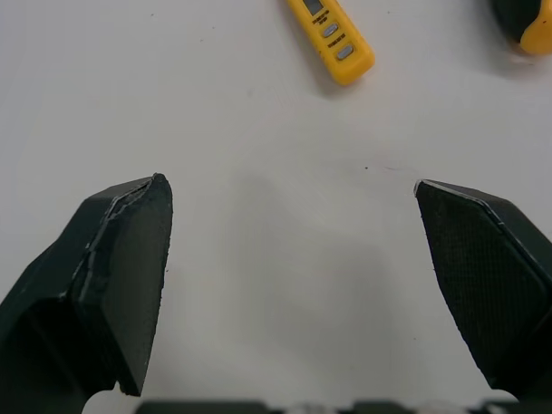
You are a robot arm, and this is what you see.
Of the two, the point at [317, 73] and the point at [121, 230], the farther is the point at [317, 73].
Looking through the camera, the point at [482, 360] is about 71 millimetres away.
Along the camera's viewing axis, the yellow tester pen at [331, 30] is 162 millimetres out.
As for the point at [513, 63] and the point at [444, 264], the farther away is the point at [513, 63].
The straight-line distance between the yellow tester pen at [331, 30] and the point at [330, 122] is 45 millimetres.
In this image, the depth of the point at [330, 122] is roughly 152 millimetres.
